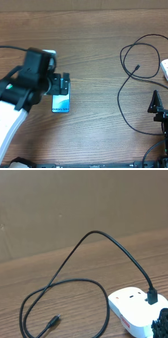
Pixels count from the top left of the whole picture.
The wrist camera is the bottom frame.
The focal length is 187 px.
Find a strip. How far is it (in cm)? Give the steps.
Pixel: (138, 308)
Opposite edges: (127, 331), (162, 296)
Span in the image = √((162 − 127)² + (331 − 296)²) = 49 px
Physical span ≈ 7.1 cm
Distance from the camera = focal length × physical span ÷ span in the image = 187 × 7.1 ÷ 49 = 27.1 cm
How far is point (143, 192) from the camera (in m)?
0.59
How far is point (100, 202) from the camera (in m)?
0.60
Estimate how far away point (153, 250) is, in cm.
51.0
